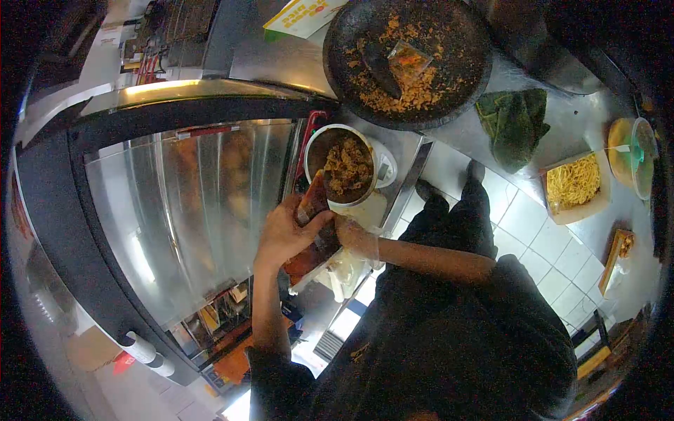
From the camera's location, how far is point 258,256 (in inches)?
12.83

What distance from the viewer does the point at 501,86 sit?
0.964 ft

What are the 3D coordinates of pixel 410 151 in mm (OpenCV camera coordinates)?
(414, -331, 1167)

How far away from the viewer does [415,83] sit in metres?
0.354

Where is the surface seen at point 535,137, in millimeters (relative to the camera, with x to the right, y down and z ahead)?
(403, -146, 282)

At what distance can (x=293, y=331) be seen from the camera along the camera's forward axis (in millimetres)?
848

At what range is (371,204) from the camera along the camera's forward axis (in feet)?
1.808

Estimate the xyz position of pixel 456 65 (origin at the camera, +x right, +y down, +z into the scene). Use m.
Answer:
(0.223, -0.272, 0.296)

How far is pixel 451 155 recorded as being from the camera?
120.9cm

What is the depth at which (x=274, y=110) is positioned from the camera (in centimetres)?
37.5

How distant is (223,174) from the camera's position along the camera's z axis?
0.390m

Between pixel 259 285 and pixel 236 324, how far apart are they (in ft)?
1.848

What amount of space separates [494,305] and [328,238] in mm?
308

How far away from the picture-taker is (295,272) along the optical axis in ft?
1.184

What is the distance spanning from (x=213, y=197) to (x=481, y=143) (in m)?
0.569

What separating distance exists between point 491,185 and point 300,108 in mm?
1126

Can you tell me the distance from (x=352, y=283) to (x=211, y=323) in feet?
2.111

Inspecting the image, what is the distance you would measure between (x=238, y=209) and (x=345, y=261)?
349 millimetres
